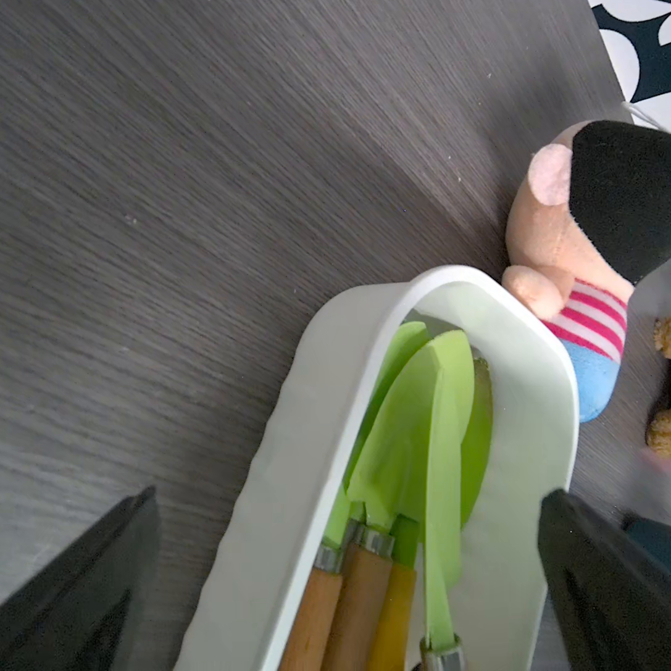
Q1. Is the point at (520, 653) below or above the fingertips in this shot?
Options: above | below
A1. below

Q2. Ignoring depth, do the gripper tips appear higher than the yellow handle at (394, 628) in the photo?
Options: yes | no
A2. yes

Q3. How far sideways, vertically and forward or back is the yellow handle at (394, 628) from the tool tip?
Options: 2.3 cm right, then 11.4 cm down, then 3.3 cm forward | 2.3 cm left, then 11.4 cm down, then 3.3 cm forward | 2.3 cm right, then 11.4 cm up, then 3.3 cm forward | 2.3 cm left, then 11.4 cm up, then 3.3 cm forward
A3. 2.3 cm right, then 11.4 cm down, then 3.3 cm forward

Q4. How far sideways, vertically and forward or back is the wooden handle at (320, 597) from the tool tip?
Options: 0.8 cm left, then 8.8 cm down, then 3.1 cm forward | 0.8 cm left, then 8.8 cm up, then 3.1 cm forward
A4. 0.8 cm left, then 8.8 cm down, then 3.1 cm forward

